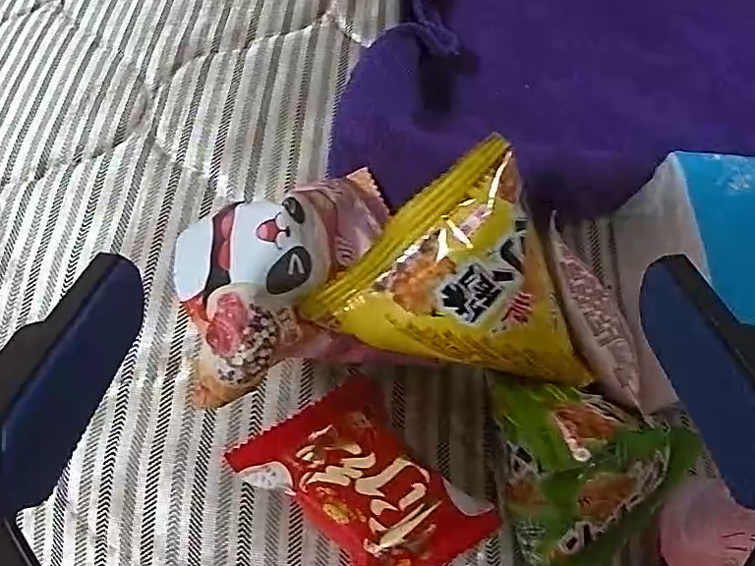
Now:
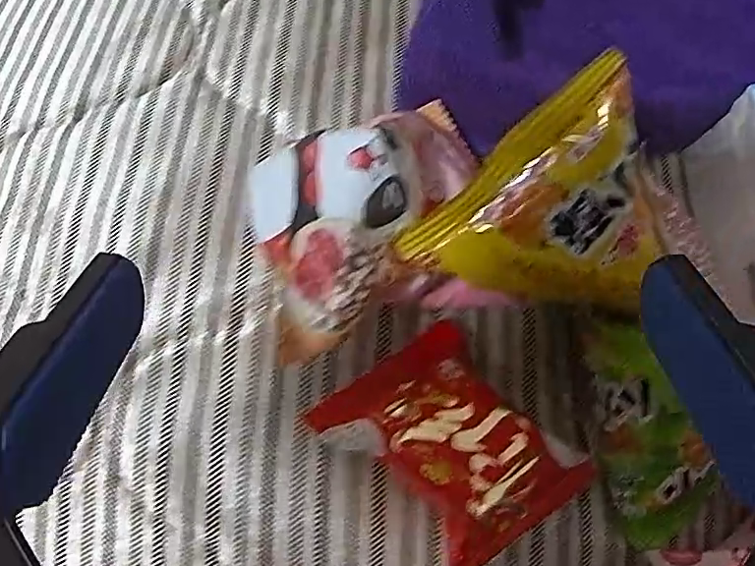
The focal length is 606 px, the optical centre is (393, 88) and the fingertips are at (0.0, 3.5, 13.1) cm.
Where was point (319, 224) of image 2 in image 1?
[229, 288]
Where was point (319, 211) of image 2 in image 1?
[229, 276]
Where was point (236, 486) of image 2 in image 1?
[168, 515]
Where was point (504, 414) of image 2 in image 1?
[406, 464]
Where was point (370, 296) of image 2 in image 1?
[274, 353]
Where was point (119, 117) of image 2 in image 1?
[76, 176]
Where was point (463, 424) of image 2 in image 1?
[365, 471]
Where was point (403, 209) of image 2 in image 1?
[307, 276]
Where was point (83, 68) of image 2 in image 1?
[45, 128]
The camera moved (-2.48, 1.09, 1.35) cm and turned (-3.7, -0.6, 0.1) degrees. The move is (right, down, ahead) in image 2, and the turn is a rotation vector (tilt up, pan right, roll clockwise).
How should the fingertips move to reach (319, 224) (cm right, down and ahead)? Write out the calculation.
In image 1: (229, 288)
Lens distortion: too large to triangulate
Depth ≈ 14.2 cm
Right of the camera = (x − centre x) × depth / focal length = (319 − 393) × 14.2 / 606 = -1.7 cm
Down from the camera = (y − centre y) × depth / focal length = (224 − 88) × 14.2 / 606 = 3.2 cm
Offset = (right, down, depth) − fingertips = (-1.7, 3.2, 14.2) − (0.0, 3.5, 13.1) = (-1.7, -0.3, 1.1) cm
If I closed now, would that point be between the fingertips? maybe
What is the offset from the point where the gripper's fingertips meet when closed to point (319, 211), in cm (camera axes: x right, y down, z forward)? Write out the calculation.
In image 1: (229, 276)
Lens distortion: too large to triangulate
Depth ≈ 14.3 cm
Right of the camera = (x − centre x) × depth / focal length = (319 − 393) × 14.3 / 606 = -1.7 cm
Down from the camera = (y − centre y) × depth / focal length = (211 − 88) × 14.3 / 606 = 2.9 cm
Offset = (right, down, depth) − fingertips = (-1.7, 2.9, 14.3) − (0.0, 3.5, 13.1) = (-1.7, -0.6, 1.2) cm
If I closed now, would that point be between the fingertips? maybe
